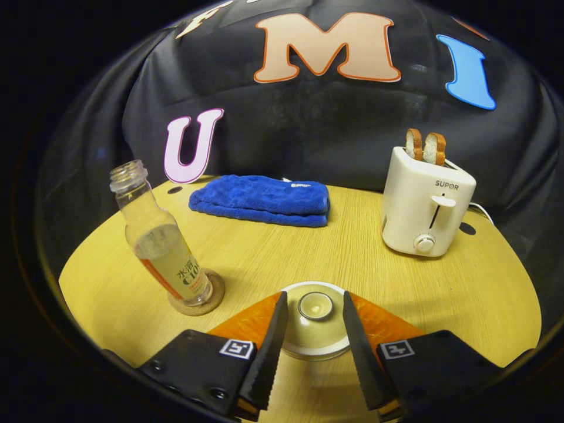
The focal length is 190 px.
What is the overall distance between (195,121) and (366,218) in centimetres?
69.7

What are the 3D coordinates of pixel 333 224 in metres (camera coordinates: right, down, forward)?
(0.104, 0.029, 0.365)

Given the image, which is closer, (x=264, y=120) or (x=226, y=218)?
(x=226, y=218)

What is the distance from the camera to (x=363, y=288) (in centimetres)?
21.6

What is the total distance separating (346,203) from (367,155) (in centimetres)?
16.4

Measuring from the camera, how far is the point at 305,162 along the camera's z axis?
53.8 cm

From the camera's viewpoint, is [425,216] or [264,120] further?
[264,120]

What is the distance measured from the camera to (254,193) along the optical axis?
17.75 inches

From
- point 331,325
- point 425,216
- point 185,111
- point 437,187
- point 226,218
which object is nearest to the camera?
point 331,325

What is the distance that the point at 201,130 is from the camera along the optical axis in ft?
1.890

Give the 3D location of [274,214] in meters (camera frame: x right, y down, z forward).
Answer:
(-0.017, 0.007, 0.387)

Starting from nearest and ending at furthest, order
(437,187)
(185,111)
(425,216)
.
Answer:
1. (437,187)
2. (425,216)
3. (185,111)

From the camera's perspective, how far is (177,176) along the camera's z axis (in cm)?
63.1

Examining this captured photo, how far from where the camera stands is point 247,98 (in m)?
0.473

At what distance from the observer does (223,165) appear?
2.183 feet

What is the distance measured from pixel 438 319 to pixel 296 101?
607 mm

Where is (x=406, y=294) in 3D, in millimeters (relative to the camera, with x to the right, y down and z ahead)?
(161, 129, 189)

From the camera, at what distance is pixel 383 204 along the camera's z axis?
36.3cm

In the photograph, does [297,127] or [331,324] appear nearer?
[331,324]

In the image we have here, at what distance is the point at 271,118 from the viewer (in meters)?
0.497

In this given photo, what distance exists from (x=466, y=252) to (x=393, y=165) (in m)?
0.247

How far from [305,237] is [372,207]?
20.1 centimetres

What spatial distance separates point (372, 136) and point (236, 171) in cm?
46.9
